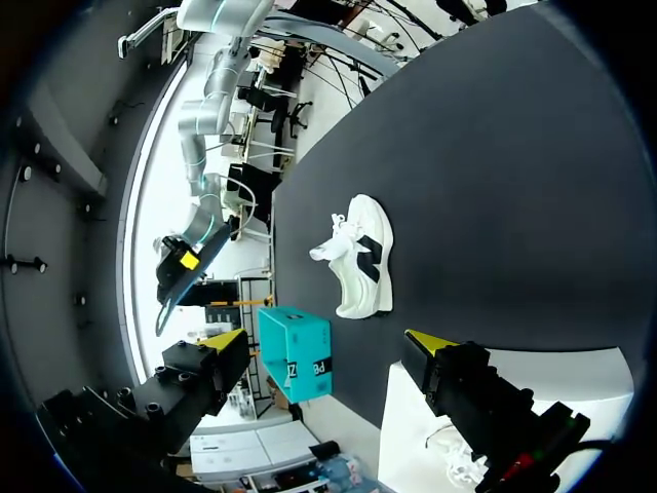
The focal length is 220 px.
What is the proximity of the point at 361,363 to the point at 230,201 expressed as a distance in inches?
95.31

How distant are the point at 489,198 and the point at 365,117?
0.442 meters

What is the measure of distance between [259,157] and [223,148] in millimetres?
706

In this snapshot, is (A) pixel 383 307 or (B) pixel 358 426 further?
(B) pixel 358 426

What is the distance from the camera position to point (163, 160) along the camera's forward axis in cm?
269.6

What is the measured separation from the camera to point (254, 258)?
3442 millimetres

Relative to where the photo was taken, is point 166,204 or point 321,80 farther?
point 166,204

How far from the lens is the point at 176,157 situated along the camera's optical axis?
2814 mm

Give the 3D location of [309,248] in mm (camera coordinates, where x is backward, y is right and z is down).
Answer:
(-846, -66, -15)

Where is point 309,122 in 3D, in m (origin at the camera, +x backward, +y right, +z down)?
(-2.717, -0.241, -1.856)

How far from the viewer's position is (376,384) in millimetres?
490

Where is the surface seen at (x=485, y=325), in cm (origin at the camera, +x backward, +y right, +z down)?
(-27.6, 26.5, 12.2)

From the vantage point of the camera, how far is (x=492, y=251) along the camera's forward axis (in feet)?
0.907

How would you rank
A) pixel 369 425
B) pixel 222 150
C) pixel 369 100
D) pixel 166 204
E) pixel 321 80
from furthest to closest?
1. pixel 222 150
2. pixel 166 204
3. pixel 321 80
4. pixel 369 425
5. pixel 369 100

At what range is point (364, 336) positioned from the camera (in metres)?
0.546

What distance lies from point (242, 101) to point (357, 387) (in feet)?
16.082

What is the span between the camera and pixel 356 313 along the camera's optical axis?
44.5 centimetres

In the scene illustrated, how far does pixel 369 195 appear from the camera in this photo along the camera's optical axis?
0.549m

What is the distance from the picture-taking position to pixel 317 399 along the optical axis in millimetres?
2346

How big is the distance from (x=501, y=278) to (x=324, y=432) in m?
3.062

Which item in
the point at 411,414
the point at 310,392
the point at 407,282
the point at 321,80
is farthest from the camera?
the point at 321,80

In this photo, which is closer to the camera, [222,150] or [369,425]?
[369,425]

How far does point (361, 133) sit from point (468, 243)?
1.466 feet
